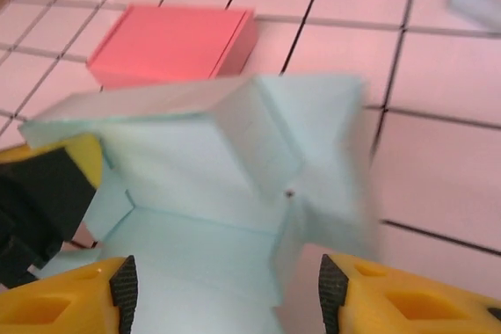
Which side of the frame, left or right, is free of the pink paper box at [158, 45]? -> right
Which direction, right or left, do you sweep the small pale tube at [470, 1] to get it closer to the gripper, as the camera sees it? -> left
To slide the pink paper box at [158, 45] toward the centre of the photo, which side of it should I push, left or right? -> left
